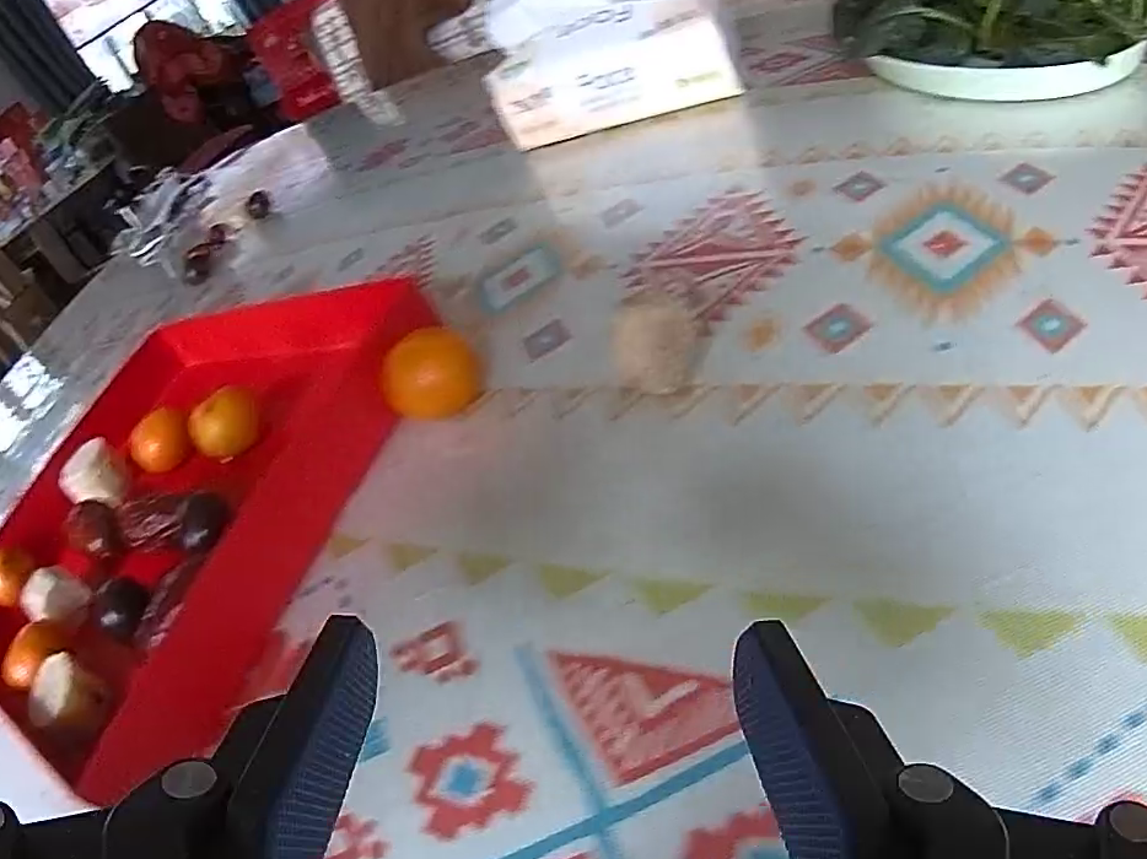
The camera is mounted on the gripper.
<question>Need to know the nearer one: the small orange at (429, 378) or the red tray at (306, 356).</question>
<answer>The small orange</answer>
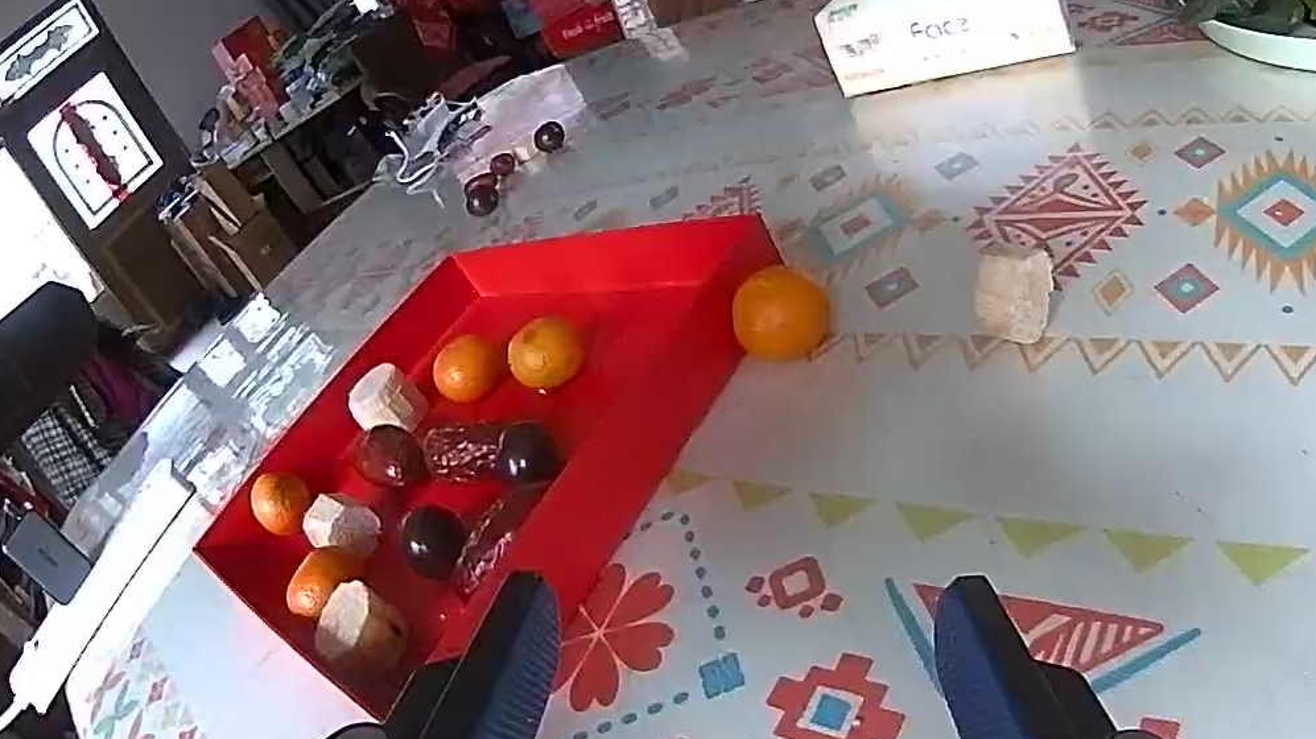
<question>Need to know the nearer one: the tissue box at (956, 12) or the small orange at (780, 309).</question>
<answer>The small orange</answer>
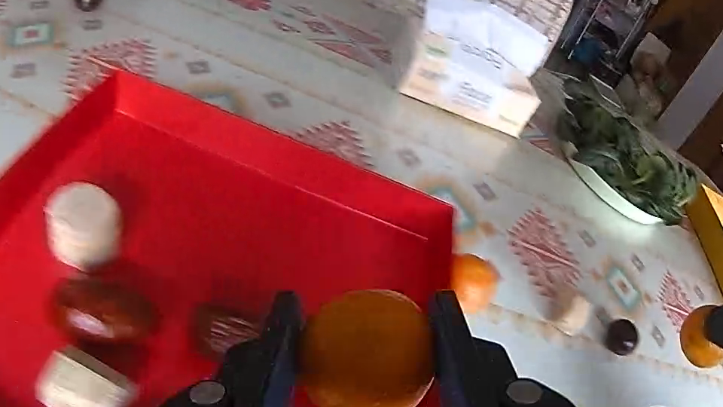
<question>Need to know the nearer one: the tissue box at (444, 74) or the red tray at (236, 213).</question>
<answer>The red tray</answer>
